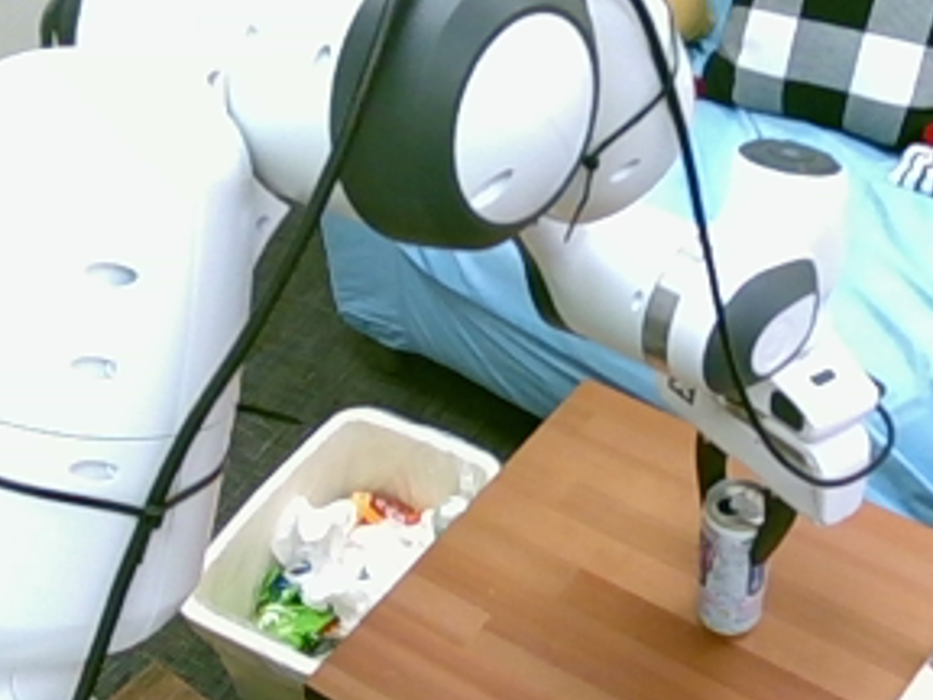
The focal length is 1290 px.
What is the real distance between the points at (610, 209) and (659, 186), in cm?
2.5
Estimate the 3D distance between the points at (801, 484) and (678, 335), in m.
0.193
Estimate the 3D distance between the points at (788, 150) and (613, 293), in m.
0.145
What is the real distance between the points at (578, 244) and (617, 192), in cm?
21.1
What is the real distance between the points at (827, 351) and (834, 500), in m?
0.104
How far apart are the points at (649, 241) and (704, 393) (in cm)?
20.9
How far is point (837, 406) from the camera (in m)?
0.873
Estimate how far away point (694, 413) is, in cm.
100.8
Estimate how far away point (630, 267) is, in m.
0.802
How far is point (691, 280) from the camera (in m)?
0.782
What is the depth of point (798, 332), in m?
0.814
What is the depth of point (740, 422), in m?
0.960
